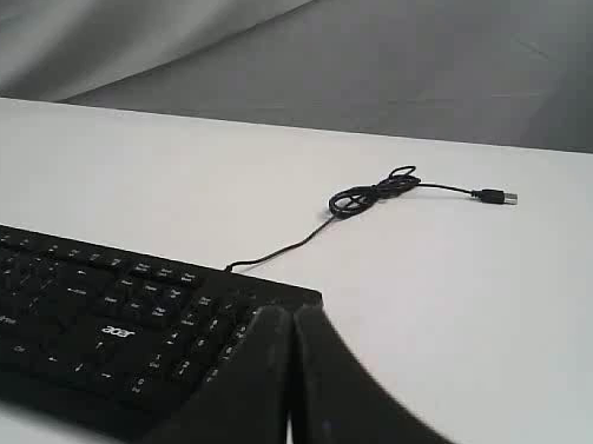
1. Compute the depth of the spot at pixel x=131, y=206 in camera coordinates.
543 mm
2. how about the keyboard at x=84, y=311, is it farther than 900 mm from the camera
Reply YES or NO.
NO
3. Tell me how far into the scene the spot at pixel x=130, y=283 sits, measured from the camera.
413 mm
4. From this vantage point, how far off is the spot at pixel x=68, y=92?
1020 mm
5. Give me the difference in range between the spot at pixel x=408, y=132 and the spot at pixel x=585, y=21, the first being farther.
157 mm
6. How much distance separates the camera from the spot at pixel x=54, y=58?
974 mm
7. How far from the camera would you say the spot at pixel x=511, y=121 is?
917 mm
